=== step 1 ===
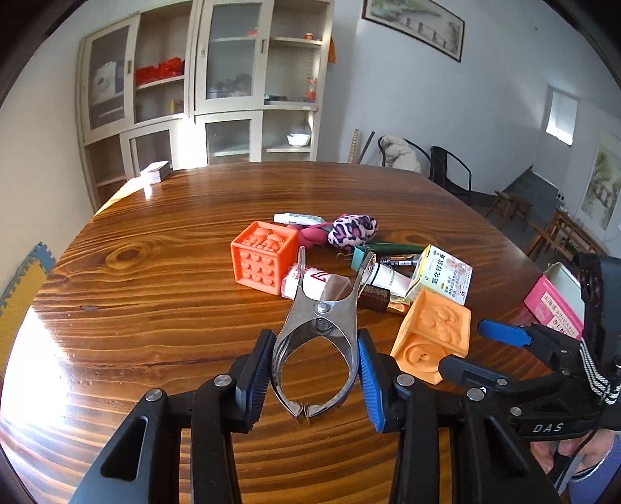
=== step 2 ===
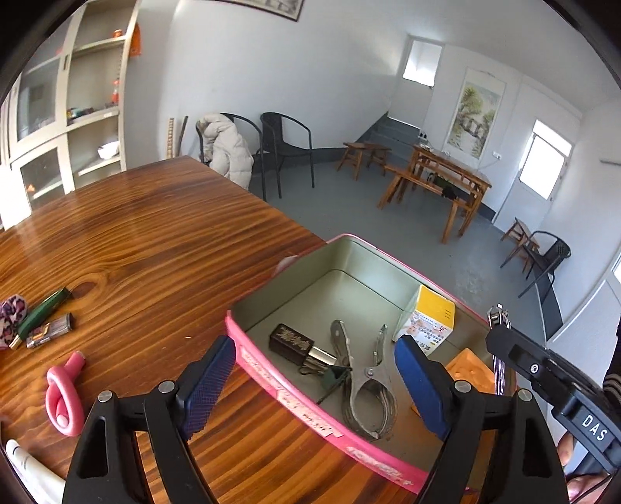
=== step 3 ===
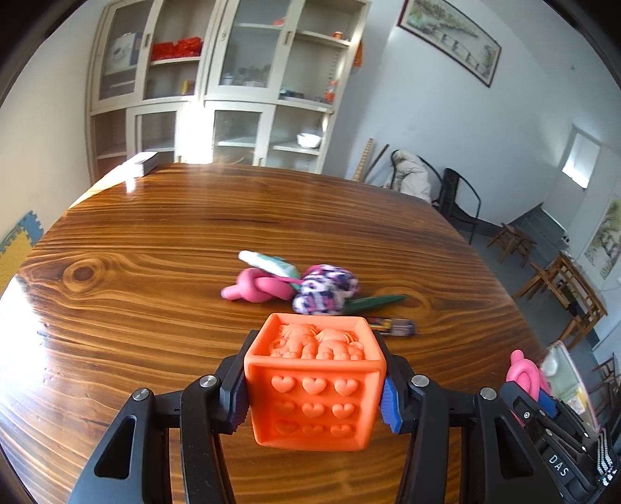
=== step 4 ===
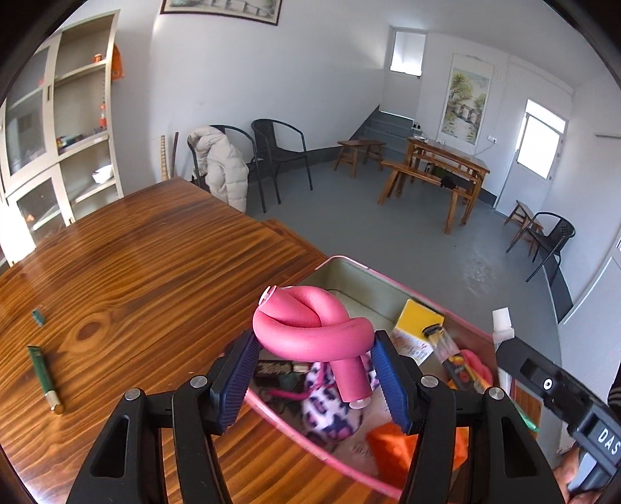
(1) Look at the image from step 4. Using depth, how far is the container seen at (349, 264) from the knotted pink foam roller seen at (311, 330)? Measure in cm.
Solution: The distance is about 19.7 cm.
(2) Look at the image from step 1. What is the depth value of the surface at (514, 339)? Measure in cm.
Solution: Estimated at 15.9 cm.
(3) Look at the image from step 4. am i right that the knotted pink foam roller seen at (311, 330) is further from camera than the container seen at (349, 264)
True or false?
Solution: false
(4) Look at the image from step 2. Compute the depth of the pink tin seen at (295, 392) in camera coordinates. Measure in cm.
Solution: The depth is 13.7 cm.
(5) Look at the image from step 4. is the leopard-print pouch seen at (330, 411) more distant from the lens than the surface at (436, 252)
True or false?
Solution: false
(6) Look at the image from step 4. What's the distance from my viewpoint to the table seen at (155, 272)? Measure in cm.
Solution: Around 31.8 cm.
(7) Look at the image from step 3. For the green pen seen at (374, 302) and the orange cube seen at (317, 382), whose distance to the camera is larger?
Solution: The green pen is further away.
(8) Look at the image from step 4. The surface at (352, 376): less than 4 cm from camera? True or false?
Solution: false
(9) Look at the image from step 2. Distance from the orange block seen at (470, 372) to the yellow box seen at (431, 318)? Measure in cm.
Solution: Somewhere around 6.7 cm.
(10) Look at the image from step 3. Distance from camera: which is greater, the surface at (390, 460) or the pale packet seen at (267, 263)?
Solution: That would be the pale packet seen at (267, 263).
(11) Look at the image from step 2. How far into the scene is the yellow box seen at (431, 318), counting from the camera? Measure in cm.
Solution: Roughly 20.8 cm.
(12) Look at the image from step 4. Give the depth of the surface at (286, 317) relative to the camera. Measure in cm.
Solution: Roughly 10.5 cm from the viewpoint.
